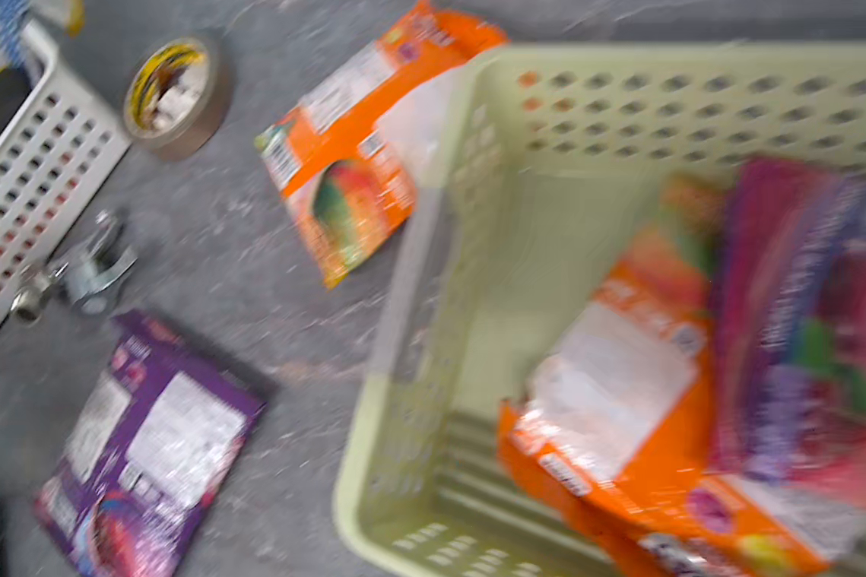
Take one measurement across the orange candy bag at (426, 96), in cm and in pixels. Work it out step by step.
Physical size ≈ 16.0 cm
Edge pixels: (291, 215), (501, 32)
Size in the image = sqrt((501 - 291)^2 + (215 - 32)^2) = 279 px
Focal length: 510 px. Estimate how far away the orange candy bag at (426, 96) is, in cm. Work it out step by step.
Depth = focal length * physical size / size in the image = 510 * 16.0 / 279 = 29.2 cm
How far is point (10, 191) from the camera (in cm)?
39.4
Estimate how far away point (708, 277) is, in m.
0.23
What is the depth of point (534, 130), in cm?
25.9
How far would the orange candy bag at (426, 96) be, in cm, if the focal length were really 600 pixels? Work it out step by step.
Depth = focal length * physical size / size in the image = 600 * 16.0 / 279 = 34.4 cm
